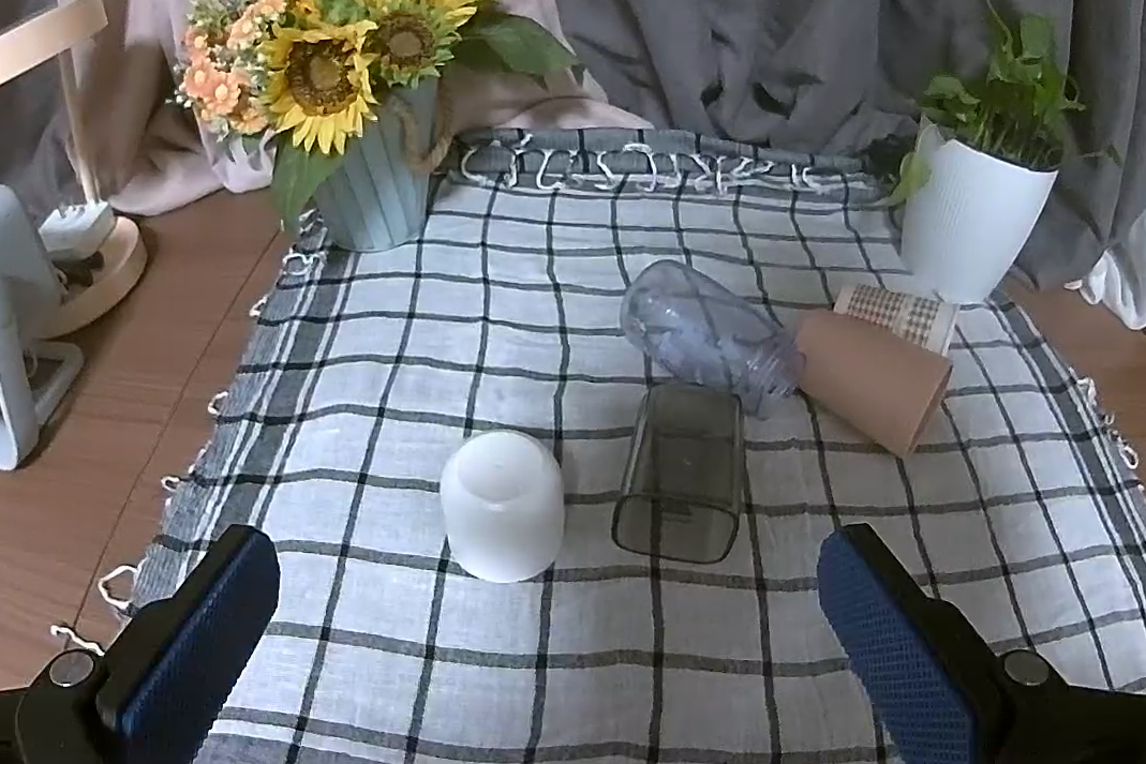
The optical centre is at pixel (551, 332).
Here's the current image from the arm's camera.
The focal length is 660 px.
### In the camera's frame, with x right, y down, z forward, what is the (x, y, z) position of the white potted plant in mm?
(366, -110, 476)

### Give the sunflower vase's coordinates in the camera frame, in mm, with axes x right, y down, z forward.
(-152, -135, 534)

